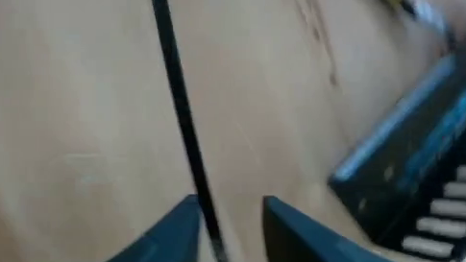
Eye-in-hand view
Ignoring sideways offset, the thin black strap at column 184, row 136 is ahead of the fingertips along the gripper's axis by 1.7 inches.
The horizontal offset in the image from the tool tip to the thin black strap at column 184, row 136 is 0.8 inches left.
